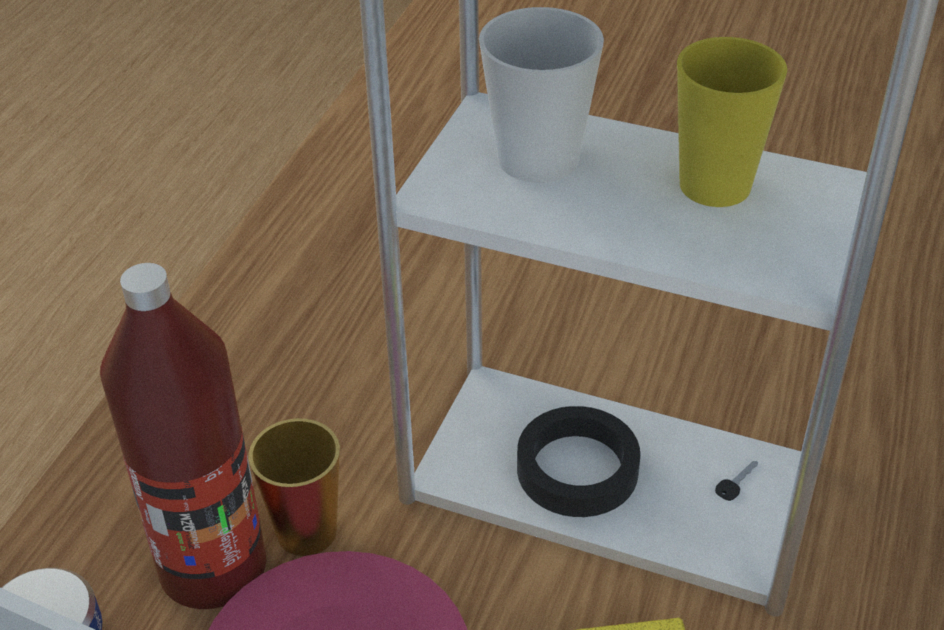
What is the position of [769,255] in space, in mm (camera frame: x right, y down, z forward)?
(197, -39, 874)

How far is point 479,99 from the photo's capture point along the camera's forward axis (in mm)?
1014

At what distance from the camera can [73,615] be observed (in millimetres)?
1003

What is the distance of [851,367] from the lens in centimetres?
123.8

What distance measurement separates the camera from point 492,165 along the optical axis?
95.2 cm

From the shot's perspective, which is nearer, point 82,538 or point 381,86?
point 381,86

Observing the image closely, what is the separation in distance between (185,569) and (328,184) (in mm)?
563

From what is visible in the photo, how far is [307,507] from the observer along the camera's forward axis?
1033 mm

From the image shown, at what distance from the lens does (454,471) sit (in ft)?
3.714

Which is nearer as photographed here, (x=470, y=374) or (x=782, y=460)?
(x=782, y=460)

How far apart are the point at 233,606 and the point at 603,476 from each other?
1.069ft

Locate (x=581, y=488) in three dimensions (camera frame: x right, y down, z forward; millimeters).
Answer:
(90, 143, 1085)

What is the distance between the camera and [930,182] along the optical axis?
1.445 metres

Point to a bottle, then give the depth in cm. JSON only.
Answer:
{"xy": [182, 444], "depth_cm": 91.8}

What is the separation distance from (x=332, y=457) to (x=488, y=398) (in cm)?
19.0

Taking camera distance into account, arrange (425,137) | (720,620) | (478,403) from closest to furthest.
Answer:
(720,620)
(478,403)
(425,137)

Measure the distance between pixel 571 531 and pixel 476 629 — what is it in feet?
0.382

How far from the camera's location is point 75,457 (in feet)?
3.829
